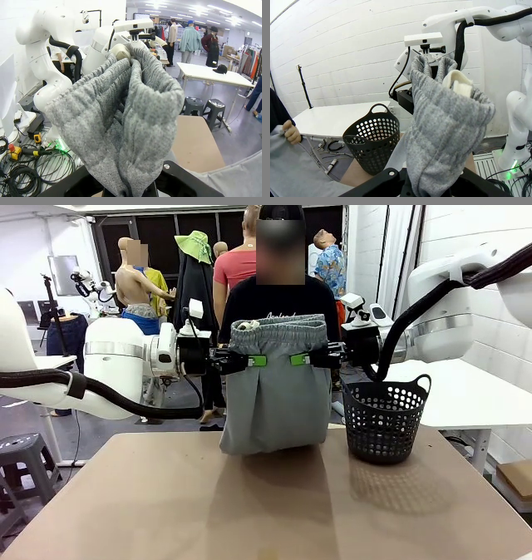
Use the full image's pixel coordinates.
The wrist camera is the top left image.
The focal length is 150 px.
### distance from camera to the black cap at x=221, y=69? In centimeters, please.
179.2 centimeters

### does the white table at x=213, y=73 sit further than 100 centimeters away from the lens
yes

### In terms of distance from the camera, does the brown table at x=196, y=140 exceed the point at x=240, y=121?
no

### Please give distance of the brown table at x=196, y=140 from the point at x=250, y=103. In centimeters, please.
256.9 centimeters

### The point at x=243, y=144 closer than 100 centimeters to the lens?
no

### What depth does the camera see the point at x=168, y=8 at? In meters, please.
5.318 meters

